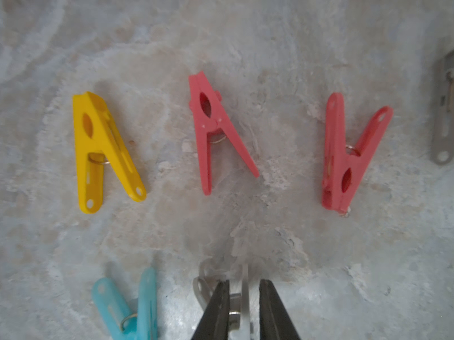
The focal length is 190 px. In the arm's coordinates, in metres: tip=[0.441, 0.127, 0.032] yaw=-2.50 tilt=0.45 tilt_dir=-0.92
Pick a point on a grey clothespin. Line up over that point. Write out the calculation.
Grey clothespin: pixel (244, 293)
Where the gripper would land: (245, 275)
Gap right in the picture ≈ 0.000 m
Gap up in the picture ≈ -0.007 m
Picture right, in the arm's axes = (cos(yaw), sin(yaw)) = (cos(-2.50), sin(-2.50)) = (-0.801, -0.598)
Picture up, in the arm's axes = (-sin(yaw), cos(yaw)) = (0.598, -0.801)
Move = gap right × picture right + gap up × picture up = 0.000 × (-0.801, -0.598) + (-0.007) × (0.598, -0.801) = (-0.004, 0.006) m
Goal = tip + move = (0.441, 0.127) + (-0.004, 0.006) = (0.437, 0.133) m
Distance to move = √((-0.004)² + 0.006²) = 0.007 m
Already lined up (within 0.02 m)? 0.007 < 0.02, so yes
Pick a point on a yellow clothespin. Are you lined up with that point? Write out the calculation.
Yellow clothespin: pixel (104, 153)
Where the gripper would land: (245, 275)
Gap right in the picture ≈ -0.073 m
Gap up in the picture ≈ 0.063 m
Picture right, in the arm's axes = (cos(yaw), sin(yaw)) = (cos(-2.50), sin(-2.50)) = (-0.801, -0.598)
Picture up, in the arm's axes = (-sin(yaw), cos(yaw)) = (0.598, -0.801)
Move = gap right × picture right + gap up × picture up = -0.073 × (-0.801, -0.598) + 0.063 × (0.598, -0.801) = (0.096, -0.007) m
Goal = tip + move = (0.441, 0.127) + (0.096, -0.007) = (0.537, 0.120) m
Distance to move = √(0.096² + (-0.007)²) = 0.096 m
Lined up (within 0.02 m)? 0.096 ≥ 0.02, so no
